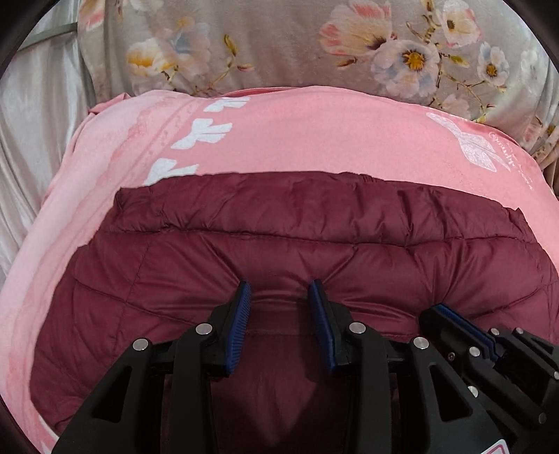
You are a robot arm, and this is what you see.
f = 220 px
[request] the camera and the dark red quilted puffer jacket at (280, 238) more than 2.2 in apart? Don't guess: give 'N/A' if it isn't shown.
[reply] yes
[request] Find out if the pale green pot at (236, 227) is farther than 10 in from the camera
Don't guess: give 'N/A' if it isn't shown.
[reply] N/A
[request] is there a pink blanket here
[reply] yes
